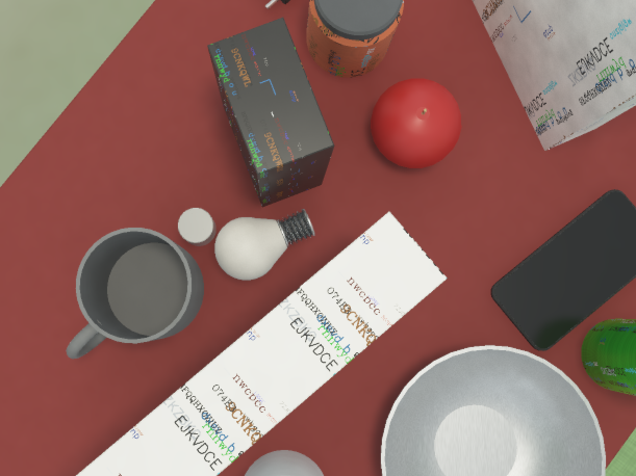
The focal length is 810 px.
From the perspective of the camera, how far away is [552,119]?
2.235 feet

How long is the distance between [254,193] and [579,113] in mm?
274

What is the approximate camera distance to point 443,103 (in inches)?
25.89

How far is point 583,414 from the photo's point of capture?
25.83 inches

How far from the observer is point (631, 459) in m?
1.438

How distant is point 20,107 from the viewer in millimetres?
1106

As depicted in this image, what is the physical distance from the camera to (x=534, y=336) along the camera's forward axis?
2.299ft

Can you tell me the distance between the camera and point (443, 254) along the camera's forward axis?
71.2 centimetres

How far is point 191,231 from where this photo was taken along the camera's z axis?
0.670m

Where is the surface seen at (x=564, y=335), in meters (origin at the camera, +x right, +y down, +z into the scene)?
(0.211, 0.083, 0.703)

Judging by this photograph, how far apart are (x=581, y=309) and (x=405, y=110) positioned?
0.232 metres

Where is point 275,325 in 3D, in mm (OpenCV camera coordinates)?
(-26, 54, 493)

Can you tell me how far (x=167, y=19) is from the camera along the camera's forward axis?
2.362 feet

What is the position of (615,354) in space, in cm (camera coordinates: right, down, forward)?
(22.8, 9.0, 63.3)

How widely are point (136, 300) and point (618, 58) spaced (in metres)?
0.422

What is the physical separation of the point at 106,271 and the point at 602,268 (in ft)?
1.394

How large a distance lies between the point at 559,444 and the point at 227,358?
1.095 feet
